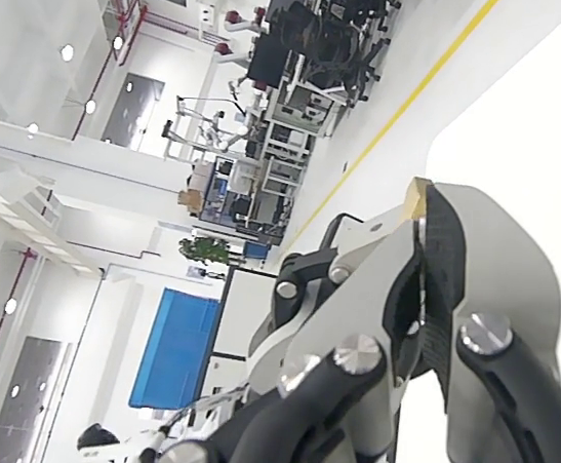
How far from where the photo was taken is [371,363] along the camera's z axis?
0.100m

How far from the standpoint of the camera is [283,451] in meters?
0.087

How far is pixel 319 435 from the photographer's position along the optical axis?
93mm

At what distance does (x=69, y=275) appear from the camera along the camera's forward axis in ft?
26.342

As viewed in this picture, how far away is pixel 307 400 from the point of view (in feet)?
0.313

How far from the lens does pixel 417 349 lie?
133 millimetres

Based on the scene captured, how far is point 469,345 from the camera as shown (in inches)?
3.79

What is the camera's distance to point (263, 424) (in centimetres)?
9.3
